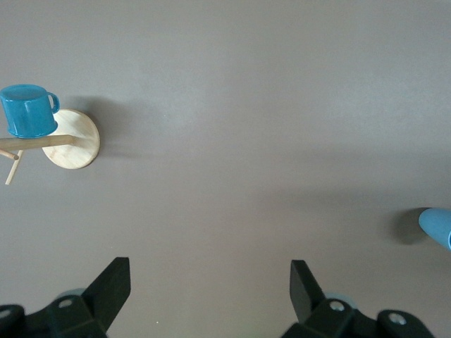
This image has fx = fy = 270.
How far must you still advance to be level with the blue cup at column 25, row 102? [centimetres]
28.3 centimetres
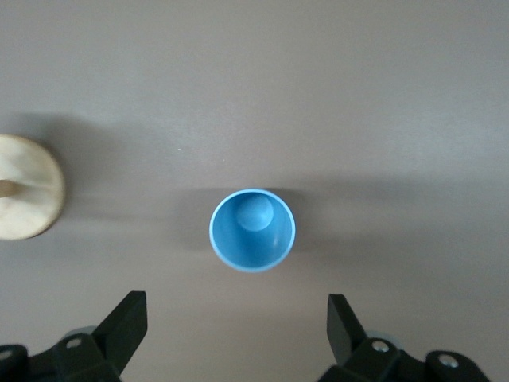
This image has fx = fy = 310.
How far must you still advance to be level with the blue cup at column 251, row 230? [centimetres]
22.5 centimetres
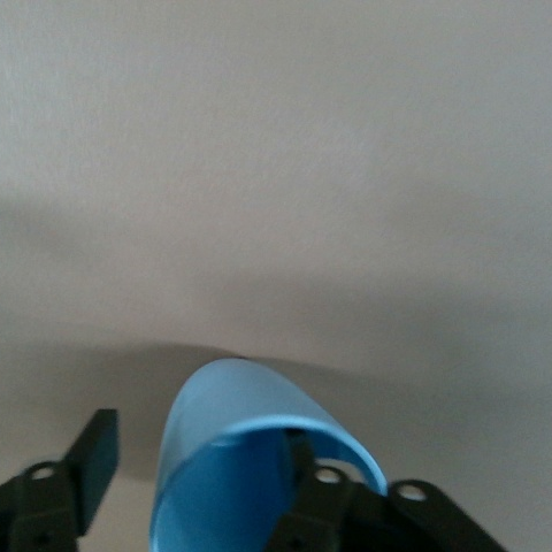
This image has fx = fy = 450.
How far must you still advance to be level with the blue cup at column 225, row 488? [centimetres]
4.6 centimetres
